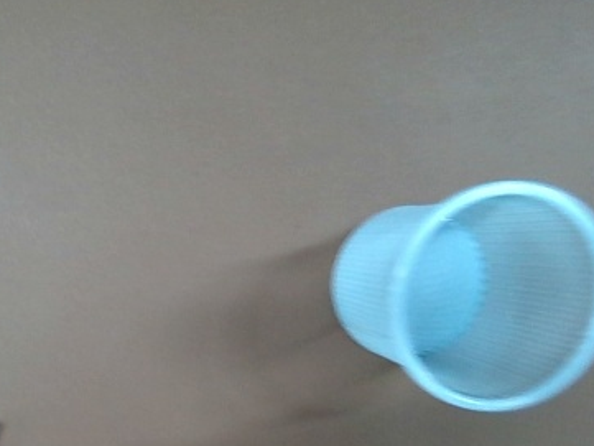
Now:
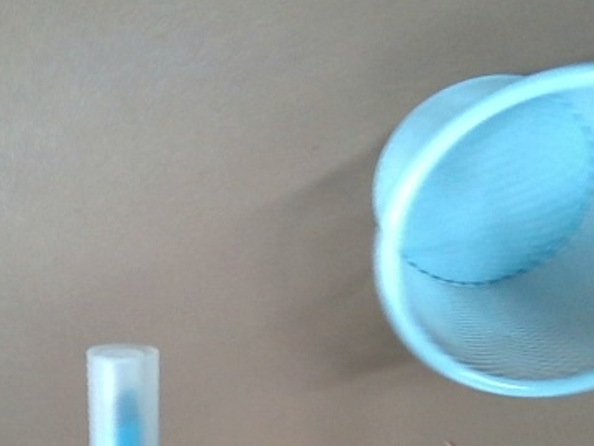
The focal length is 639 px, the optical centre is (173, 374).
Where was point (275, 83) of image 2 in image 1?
[276, 172]
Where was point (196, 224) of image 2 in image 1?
[188, 266]
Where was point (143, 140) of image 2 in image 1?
[162, 188]
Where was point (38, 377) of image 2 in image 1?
out of view
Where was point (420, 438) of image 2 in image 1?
out of view
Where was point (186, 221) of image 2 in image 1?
[180, 262]
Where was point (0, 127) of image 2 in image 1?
[36, 144]
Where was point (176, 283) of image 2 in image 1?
[158, 314]
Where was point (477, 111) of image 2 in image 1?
[468, 194]
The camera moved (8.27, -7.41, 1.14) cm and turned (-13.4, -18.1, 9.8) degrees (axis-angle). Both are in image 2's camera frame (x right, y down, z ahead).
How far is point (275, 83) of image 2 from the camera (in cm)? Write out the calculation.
Same point in image 1: (276, 172)
Lens distortion: small
Corrected for the turn = (276, 172) rotated by (13.4, 18.1, -9.8) degrees = (468, -82)
Parallax in x = 468 − 275 = 193 px
Pixels from centre = 468 − 173 = 295 px
Depth = (focal length × move right − pixels from centre × move ahead) / parallax = (639 × 8.27 − 295 × 1.14) / 193 = (5284.53 − 336.3) / 193 = 4948.23 / 193 = 25.6 cm
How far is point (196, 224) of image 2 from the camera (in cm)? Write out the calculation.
Same point in image 1: (188, 266)
Lens distortion: small
Corrected for the turn = (188, 266) rotated by (13.4, 18.1, -9.8) degrees = (372, 71)
Parallax in x = 372 − 196 = 176 px
Pixels from centre = 372 − 173 = 199 px
Depth = (focal length × move right − pixels from centre × move ahead) / parallax = (639 × 8.27 − 199 × 1.14) / 176 = (5284.53 − 226.86) / 176 = 5057.67 / 176 = 28.7 cm
